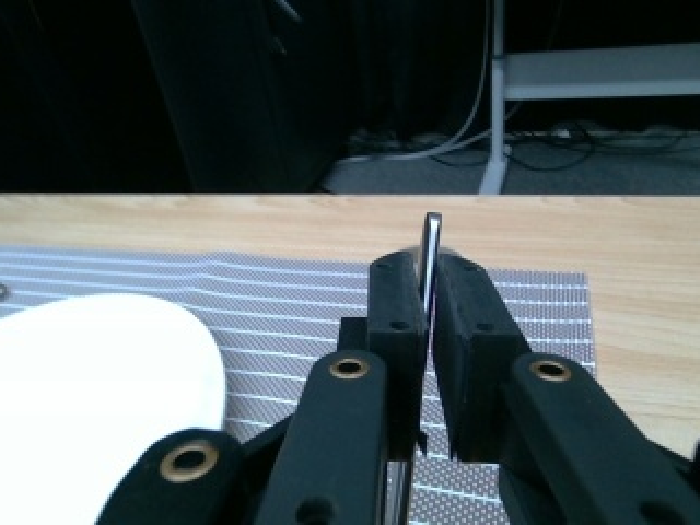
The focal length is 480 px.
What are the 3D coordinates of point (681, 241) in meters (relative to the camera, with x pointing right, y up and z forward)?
(0.178, 0.011, 0.243)

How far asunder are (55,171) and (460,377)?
4.953ft

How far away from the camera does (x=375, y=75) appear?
185.1 centimetres

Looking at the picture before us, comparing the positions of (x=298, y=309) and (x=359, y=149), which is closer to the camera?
(x=298, y=309)

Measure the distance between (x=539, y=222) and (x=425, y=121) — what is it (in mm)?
1692

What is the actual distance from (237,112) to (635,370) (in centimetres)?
136.1

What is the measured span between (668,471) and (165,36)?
1.374 m

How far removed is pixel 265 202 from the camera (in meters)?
0.370

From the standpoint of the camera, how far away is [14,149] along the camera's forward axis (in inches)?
49.46

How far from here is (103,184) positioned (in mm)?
1402

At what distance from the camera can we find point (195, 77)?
128.5 centimetres

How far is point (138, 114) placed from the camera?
1289 mm

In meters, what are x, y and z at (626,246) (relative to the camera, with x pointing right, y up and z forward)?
(0.151, 0.009, 0.248)

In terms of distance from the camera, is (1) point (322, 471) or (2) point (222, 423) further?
(2) point (222, 423)

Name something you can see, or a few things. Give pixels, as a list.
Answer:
- thin metal utensil [429,250]

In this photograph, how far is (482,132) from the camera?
176.2 cm

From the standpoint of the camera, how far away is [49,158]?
1307mm

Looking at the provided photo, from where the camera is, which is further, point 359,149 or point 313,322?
point 359,149
